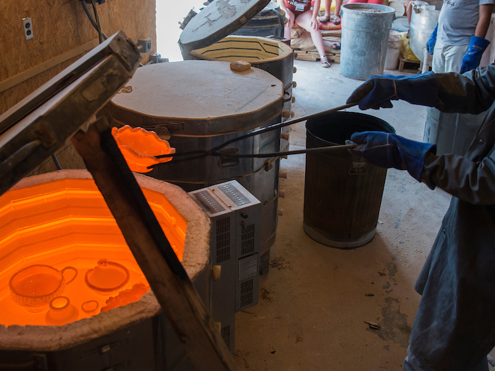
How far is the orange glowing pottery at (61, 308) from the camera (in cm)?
174.1
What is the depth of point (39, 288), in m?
1.81
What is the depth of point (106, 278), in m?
1.92
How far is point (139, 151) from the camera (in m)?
2.08
